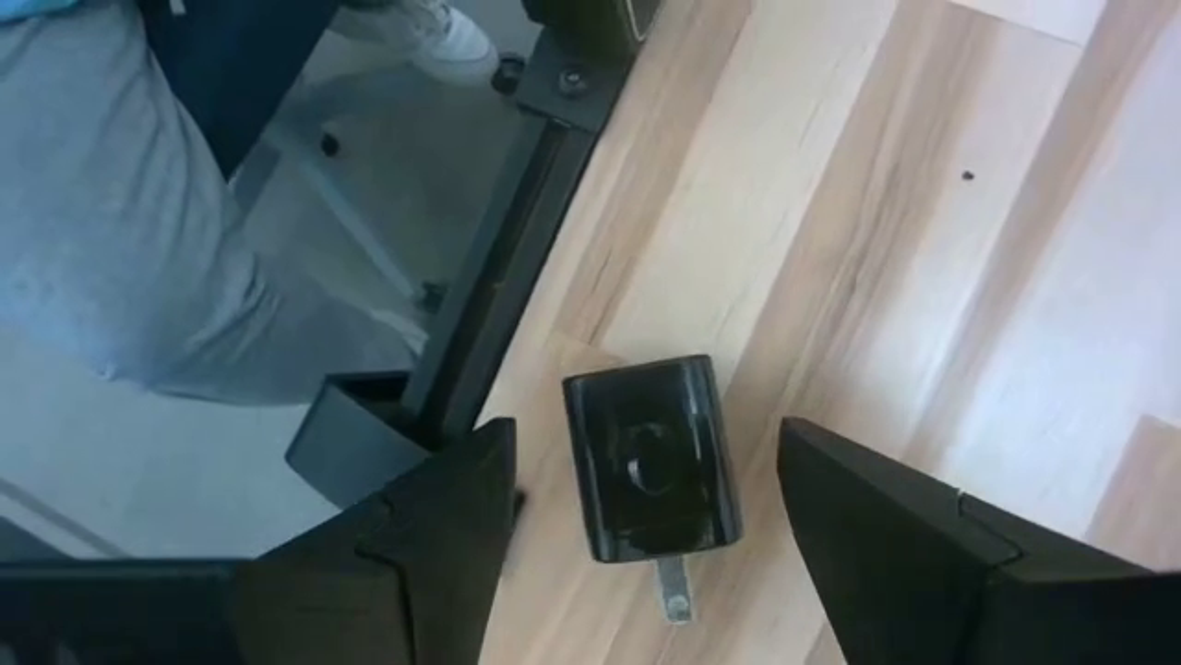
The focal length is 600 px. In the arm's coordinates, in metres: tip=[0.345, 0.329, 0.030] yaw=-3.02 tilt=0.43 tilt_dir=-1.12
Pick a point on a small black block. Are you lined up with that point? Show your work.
Small black block: pixel (646, 459)
Spot straight below the gripper: (653, 435)
Offset right in the image ≈ -0.002 m
Offset up in the image ≈ -0.005 m
Image right, in the arm's axes = (cos(yaw), sin(yaw)) = (cos(-3.02), sin(-3.02)) = (-0.993, -0.121)
Image up, in the arm's axes = (-sin(yaw), cos(yaw)) = (0.121, -0.993)
Move = offset right * image right + offset up * image up = -0.002 * (-0.993, -0.121) + (-0.005) * (0.121, -0.993) = (0.001, 0.005) m
New position = tip + move = (0.345, 0.329) + (0.001, 0.005) = (0.346, 0.334) m
Distance to move = sqrt(0.001^2 + 0.005^2) = 0.005 m
Lined up (within 0.02 m)? 0.005 < 0.02, so yes
